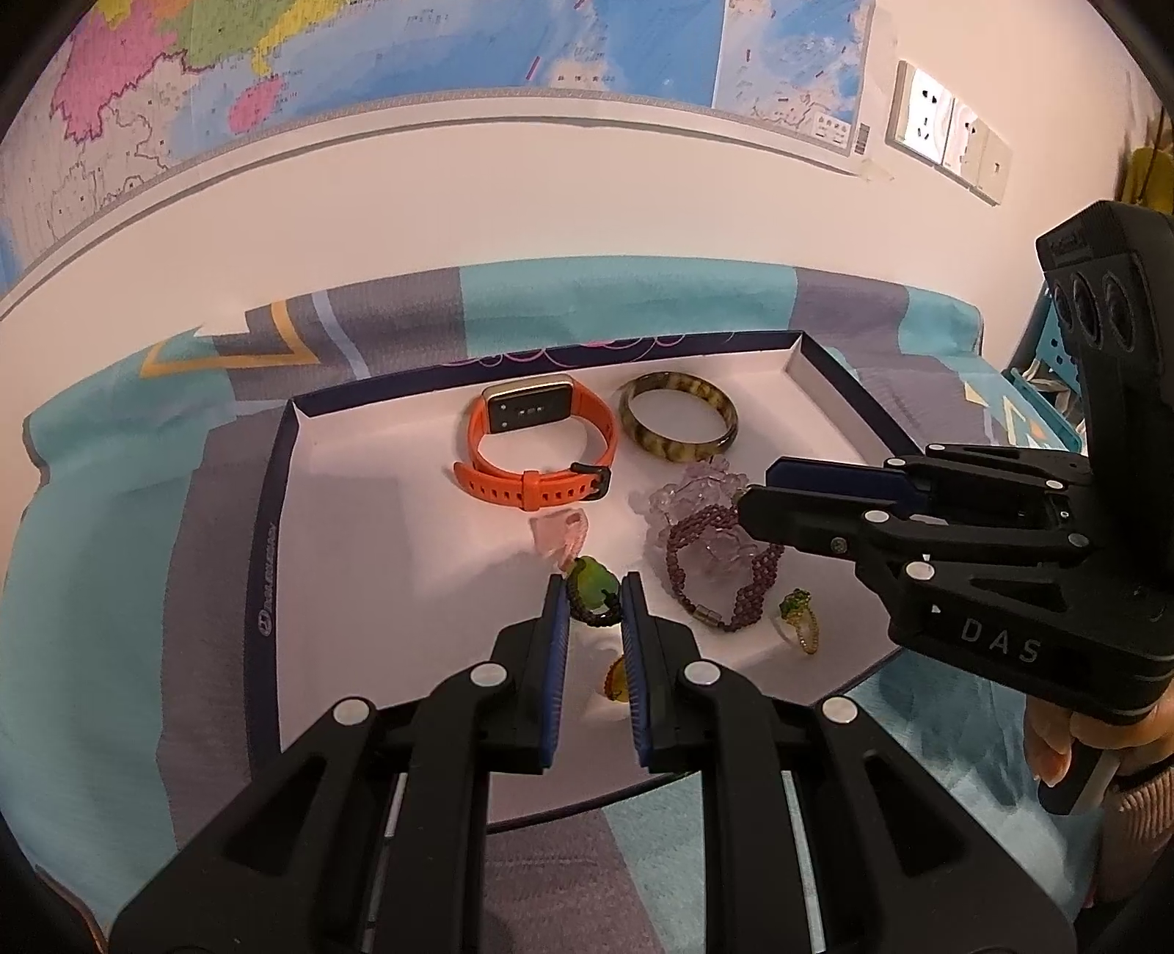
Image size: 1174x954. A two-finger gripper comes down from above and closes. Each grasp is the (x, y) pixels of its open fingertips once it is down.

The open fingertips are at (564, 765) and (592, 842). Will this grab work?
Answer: Yes

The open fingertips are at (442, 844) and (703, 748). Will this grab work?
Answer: Yes

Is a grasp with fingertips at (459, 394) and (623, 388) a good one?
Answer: No

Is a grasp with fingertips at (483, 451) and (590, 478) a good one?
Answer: No

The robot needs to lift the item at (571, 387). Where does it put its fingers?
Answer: [[443, 445], [635, 486]]

